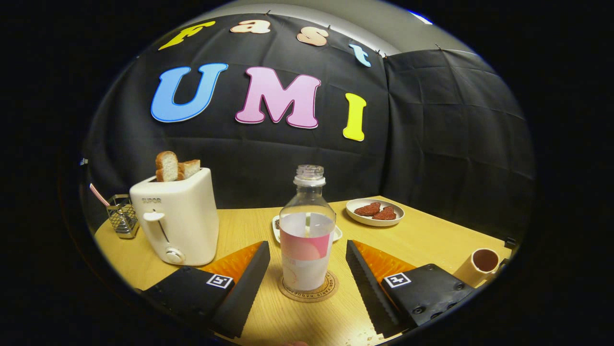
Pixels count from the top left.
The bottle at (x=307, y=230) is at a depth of 14.1 centimeters.
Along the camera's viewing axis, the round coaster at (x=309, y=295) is 16.2 centimeters out.
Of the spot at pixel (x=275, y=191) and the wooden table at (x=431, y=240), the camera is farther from the spot at pixel (x=275, y=191).
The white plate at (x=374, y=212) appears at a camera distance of 49.5 centimeters.
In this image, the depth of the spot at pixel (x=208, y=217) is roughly 23.7 centimeters.
